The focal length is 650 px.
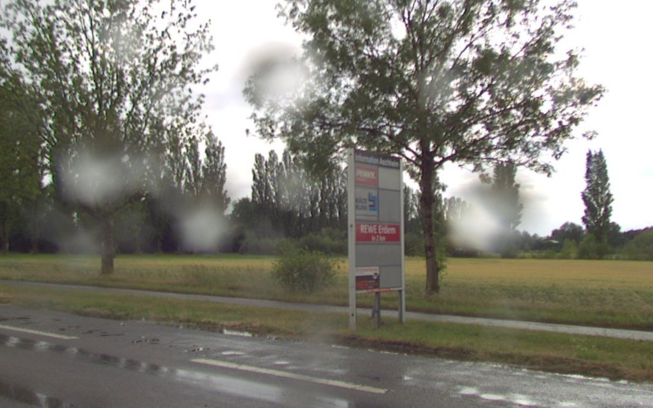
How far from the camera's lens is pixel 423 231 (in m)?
19.4

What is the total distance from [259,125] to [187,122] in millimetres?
15671

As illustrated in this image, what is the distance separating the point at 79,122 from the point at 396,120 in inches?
649

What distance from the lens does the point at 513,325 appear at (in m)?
14.1

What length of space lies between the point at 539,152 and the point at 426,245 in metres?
3.97

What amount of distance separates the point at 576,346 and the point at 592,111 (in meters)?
7.29

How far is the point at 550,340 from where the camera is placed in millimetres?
11374

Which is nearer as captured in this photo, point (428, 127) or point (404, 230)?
point (404, 230)

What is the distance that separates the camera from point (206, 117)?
31349 millimetres

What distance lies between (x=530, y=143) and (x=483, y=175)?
2930 mm

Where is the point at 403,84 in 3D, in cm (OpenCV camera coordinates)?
(187, -287, 1640)

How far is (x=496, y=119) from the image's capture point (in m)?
19.0

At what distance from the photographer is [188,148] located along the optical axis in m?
28.0

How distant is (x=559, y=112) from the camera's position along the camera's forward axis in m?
17.1

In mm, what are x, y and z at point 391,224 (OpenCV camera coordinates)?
(1246, 392, 12934)

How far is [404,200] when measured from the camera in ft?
43.7

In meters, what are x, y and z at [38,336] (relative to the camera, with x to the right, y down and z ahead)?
(-4.77, 2.15, 10.26)

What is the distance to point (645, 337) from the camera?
11.5 metres

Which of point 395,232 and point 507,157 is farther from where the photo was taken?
point 507,157

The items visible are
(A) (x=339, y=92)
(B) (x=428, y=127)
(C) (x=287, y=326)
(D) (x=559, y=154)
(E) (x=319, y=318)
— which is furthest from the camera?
(D) (x=559, y=154)

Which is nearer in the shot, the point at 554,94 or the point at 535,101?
the point at 535,101

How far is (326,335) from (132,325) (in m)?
3.91

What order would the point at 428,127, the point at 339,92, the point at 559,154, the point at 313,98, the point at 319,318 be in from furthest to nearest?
the point at 559,154 → the point at 339,92 → the point at 313,98 → the point at 428,127 → the point at 319,318
